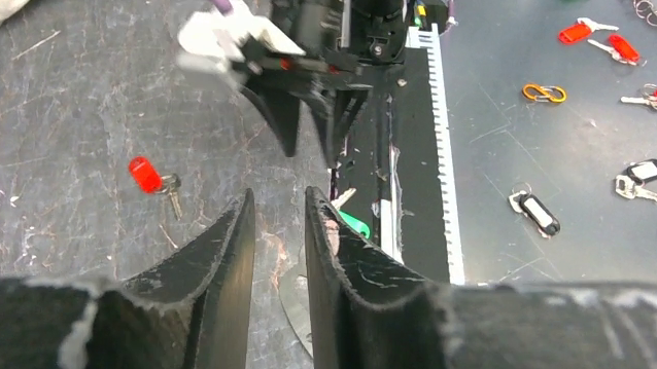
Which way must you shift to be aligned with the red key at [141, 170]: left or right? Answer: left
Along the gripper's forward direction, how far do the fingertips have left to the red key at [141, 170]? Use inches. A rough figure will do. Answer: approximately 8 inches
